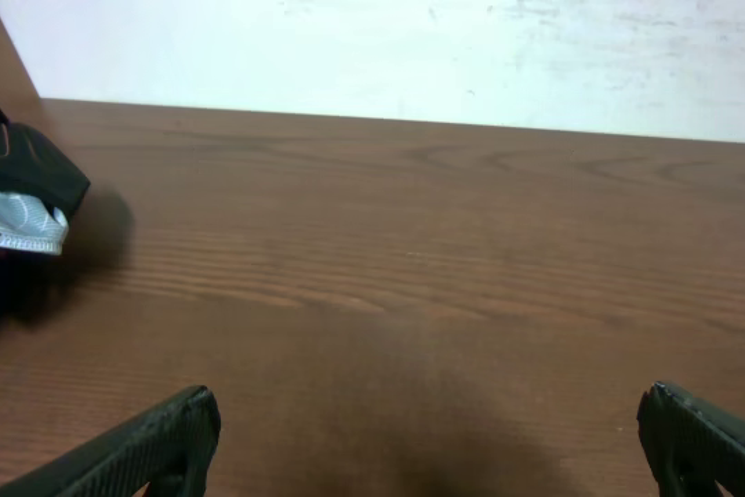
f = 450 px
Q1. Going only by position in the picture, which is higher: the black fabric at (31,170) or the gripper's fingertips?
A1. In the picture, the black fabric at (31,170) appears higher than the gripper's fingertips.

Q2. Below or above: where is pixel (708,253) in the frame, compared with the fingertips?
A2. Pixel (708,253) appears above the fingertips in the frame.

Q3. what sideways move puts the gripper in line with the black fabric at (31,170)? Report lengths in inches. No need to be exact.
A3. About 10 in left, I think.

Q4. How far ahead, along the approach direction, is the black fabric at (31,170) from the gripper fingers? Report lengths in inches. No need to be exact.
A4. The black fabric at (31,170) is 8 in ahead.

